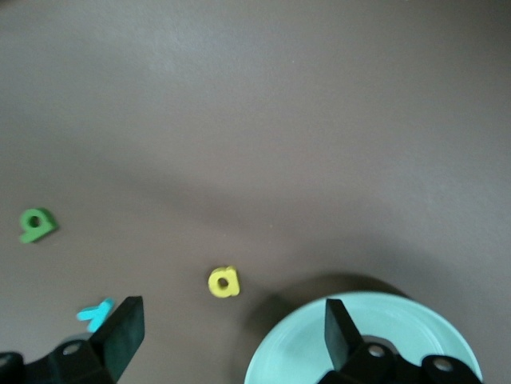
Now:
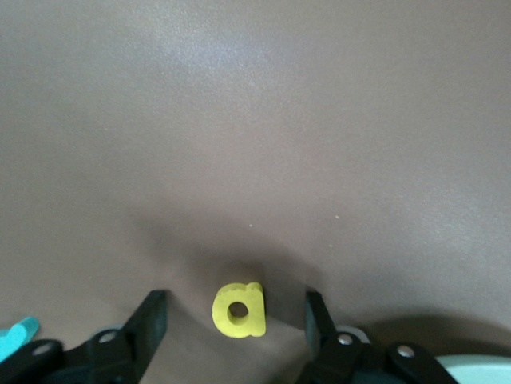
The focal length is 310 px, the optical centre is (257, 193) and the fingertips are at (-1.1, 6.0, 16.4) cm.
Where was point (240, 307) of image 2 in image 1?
[224, 280]
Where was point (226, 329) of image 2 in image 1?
[216, 293]
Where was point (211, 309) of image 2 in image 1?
[207, 282]
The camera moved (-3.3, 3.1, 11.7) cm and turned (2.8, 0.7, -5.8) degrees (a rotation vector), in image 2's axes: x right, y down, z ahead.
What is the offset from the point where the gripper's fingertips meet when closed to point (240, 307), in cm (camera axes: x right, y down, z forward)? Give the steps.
Match in image 1: (224, 280)
Lens distortion: small
With the camera's turn undone = (224, 280) rotated by (-2.8, -0.7, 5.8) degrees = (210, 293)
Shift in x = 210 - 240 = -30 px
Pixels from centre = 210 - 257 = -47 px
Depth = (focal length * move right - pixels from centre * move ahead) / shift = (310 * (-3.3) - (-47) * 11.7) / (-30) = (-1023 - (-549.9)) / (-30) = -473.1 / (-30) = 15.8 cm
Right of the camera = (x - centre x) * depth / focal length = (240 - 257) * 15.8 / 310 = -0.9 cm
Down from the camera = (y - centre y) * depth / focal length = (307 - 193) * 15.8 / 310 = 5.8 cm
From the fingertips = (right, down, depth) - fingertips = (-0.9, 5.8, 15.8) - (-1.1, 6.0, 16.4) = (0.2, -0.2, -0.6) cm
If I closed now, would that point be between the fingertips? yes
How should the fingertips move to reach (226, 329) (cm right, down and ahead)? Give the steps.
Match in image 1: (216, 293)
Lens distortion: small
With the camera's turn undone = (216, 293) rotated by (-2.8, -0.7, 5.8) degrees = (201, 305)
Shift in x = 201 - 226 = -25 px
Pixels from centre = 201 - 257 = -56 px
Depth = (focal length * move right - pixels from centre * move ahead) / shift = (310 * (-3.3) - (-56) * 11.7) / (-25) = (-1023 - (-655.2)) / (-25) = -367.8 / (-25) = 14.7 cm
Right of the camera = (x - centre x) * depth / focal length = (226 - 257) * 14.7 / 310 = -1.5 cm
Down from the camera = (y - centre y) * depth / focal length = (329 - 193) * 14.7 / 310 = 6.4 cm
From the fingertips = (right, down, depth) - fingertips = (-1.5, 6.4, 14.7) - (-1.1, 6.0, 16.4) = (-0.4, 0.4, -1.7) cm
If I closed now, would that point be between the fingertips? yes
